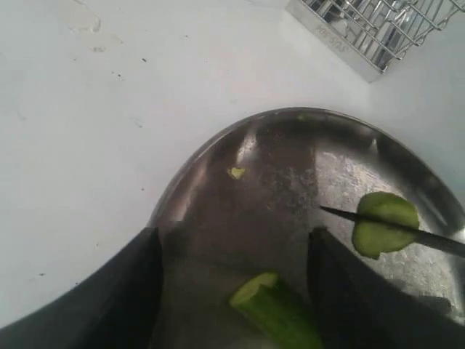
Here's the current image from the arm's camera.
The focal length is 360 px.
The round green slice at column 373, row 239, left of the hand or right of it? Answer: right
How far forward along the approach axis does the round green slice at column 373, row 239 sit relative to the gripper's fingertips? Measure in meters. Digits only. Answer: 0.093
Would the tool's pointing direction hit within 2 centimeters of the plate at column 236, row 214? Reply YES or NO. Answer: NO.
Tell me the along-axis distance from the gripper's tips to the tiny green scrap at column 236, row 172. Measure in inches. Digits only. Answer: 3.9
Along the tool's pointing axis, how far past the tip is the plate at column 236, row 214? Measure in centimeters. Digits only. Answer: 8.3
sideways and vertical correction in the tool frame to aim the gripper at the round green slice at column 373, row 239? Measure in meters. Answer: 0.087 right, 0.055 down
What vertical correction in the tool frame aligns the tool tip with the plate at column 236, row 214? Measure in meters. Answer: 0.032 down
